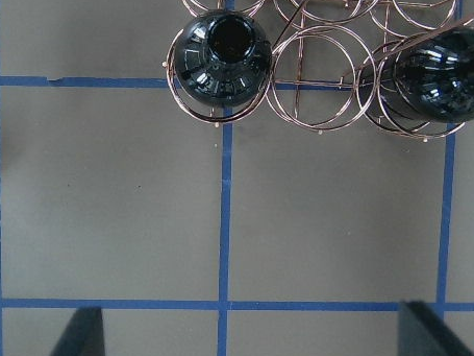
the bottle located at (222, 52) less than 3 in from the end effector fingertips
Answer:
No.
